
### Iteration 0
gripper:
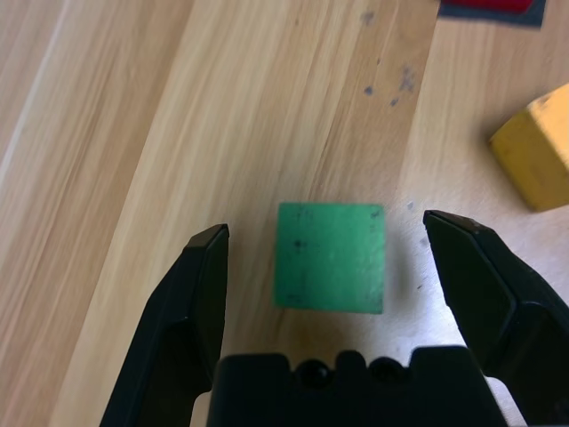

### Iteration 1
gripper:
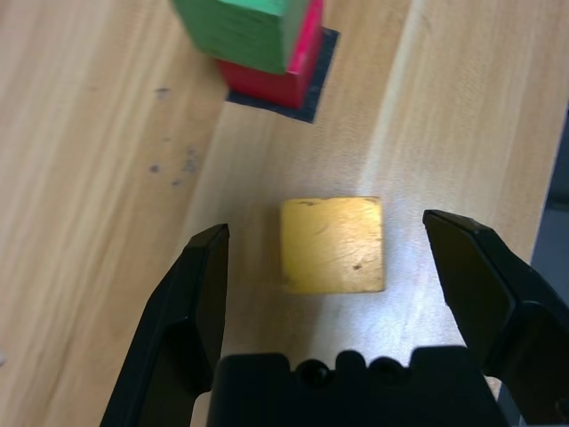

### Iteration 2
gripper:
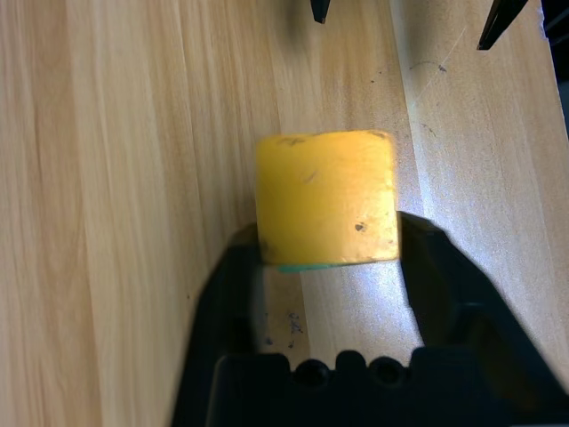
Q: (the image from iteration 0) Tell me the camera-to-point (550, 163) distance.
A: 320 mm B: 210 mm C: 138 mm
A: C
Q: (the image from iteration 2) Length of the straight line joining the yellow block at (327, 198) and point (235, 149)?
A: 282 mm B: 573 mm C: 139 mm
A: C
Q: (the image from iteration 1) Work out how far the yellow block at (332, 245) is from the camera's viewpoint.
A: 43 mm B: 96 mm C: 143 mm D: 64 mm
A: C
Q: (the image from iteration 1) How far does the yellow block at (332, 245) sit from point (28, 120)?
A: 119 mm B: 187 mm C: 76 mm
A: B
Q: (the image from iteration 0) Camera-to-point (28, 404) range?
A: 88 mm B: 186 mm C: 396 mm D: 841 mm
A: B
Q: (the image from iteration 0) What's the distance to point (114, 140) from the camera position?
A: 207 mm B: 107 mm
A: A
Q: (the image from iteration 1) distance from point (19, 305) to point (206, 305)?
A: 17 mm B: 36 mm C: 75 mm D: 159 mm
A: D
